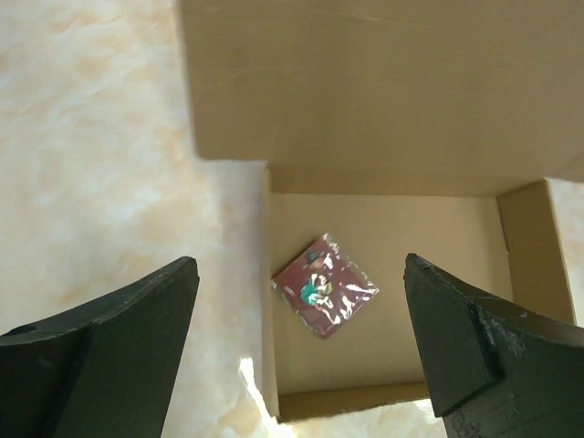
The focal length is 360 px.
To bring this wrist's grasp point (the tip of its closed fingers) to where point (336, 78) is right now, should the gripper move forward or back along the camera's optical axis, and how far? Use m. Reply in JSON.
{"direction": "forward", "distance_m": 0.036}

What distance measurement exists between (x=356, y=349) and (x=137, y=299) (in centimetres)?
26.2

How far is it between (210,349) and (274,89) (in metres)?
0.214

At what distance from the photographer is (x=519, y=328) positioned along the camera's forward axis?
0.075 metres

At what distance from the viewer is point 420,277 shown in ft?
0.422

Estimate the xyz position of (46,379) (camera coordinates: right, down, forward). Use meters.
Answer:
(-0.044, 0.028, 0.062)

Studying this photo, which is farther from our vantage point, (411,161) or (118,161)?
(118,161)

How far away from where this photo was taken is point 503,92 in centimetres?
20.1

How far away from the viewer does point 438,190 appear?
1.176 feet

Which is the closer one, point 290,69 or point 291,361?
point 290,69

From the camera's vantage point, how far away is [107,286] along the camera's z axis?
0.290m

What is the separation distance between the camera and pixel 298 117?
0.716ft

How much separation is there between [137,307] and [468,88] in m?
0.197

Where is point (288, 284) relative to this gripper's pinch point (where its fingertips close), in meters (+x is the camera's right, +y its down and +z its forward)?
(-0.008, 0.037, 0.163)

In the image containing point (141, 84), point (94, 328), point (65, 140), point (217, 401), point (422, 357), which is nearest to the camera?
point (94, 328)

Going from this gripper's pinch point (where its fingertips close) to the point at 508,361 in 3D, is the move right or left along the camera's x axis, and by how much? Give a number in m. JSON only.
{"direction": "right", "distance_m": 0.043}

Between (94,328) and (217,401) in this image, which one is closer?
(94,328)

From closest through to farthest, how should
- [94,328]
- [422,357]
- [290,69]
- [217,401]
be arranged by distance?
[94,328] < [422,357] < [290,69] < [217,401]

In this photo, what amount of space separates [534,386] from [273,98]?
175 mm

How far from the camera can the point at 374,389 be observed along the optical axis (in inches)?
12.00

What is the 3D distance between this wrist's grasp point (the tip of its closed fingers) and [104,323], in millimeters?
82

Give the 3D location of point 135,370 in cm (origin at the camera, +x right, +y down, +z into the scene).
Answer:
(-4.4, 4.1, 9.5)

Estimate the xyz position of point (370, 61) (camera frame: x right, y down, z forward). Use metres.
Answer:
(0.036, -0.077, 0.174)

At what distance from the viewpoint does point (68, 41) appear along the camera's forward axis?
334mm

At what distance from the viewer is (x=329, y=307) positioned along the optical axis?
0.317 m

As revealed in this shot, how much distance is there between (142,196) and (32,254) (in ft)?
0.314

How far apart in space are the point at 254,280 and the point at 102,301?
0.224 metres
